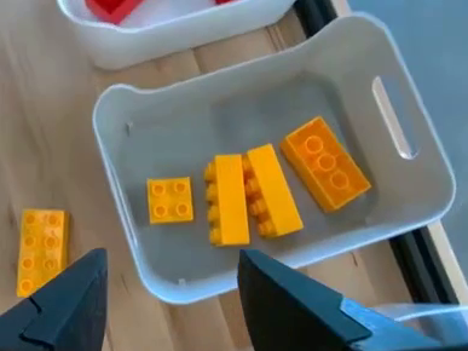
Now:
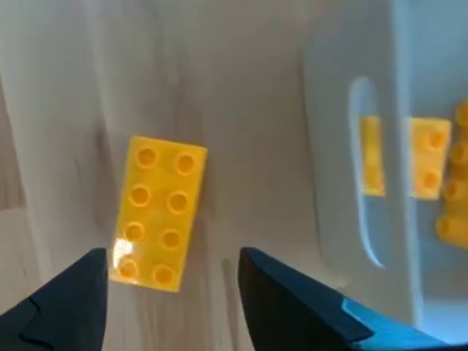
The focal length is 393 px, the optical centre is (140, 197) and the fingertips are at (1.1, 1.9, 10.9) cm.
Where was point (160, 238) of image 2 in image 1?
[43, 264]
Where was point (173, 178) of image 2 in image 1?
[47, 229]
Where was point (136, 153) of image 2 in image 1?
[25, 218]
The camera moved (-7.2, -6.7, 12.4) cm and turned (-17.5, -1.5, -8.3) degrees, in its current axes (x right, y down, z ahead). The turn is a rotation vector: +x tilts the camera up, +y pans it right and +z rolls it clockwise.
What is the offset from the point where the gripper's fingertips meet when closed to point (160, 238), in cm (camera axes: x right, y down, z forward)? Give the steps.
Same point in image 1: (43, 264)
Lens distortion: small
With the camera's turn undone = (43, 264) rotated by (17.5, 1.5, 8.3) degrees = (54, 129)
Parallax in y = 129 - 238 = -109 px
Pixels from centre = 129 - 197 = -68 px
Depth = (focal length * move down - pixels from centre * move ahead) / parallax = (393 * (-6.7) - (-68) * 12.4) / (-109) = (-2633.1 - (-843.2)) / (-109) = -1789.9 / (-109) = 16.4 cm
Right of the camera = (x - centre x) * depth / focal length = (160 - 140) * 16.4 / 393 = 0.8 cm
Down from the camera = (y - centre y) * depth / focal length = (238 - 197) * 16.4 / 393 = 1.7 cm
Offset = (right, down, depth) - fingertips = (0.8, 1.7, 16.4) - (1.1, 1.9, 10.9) = (-0.3, -0.2, 5.5) cm
If I closed now, would that point be between the fingertips? no
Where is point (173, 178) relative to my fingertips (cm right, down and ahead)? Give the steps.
Same point in image 1: (47, 229)
Lens distortion: small
With the camera's turn undone = (47, 229) rotated by (17.5, 1.5, 8.3) degrees = (61, 94)
Parallax in x = 61 - 173 = -112 px
Pixels from centre = 61 - 140 = -79 px
Depth = (focal length * move right - pixels from centre * move ahead) / parallax = (393 * (-7.2) - (-79) * 12.4) / (-112) = (-2829.6 - (-979.6)) / (-112) = -1850 / (-112) = 16.5 cm
Right of the camera = (x - centre x) * depth / focal length = (173 - 140) * 16.5 / 393 = 1.4 cm
Down from the camera = (y - centre y) * depth / focal length = (178 - 197) * 16.5 / 393 = -0.8 cm
Offset = (right, down, depth) - fingertips = (1.4, -0.8, 16.5) - (1.1, 1.9, 10.9) = (0.3, -2.7, 5.6) cm
If I closed now, would that point be between the fingertips? no
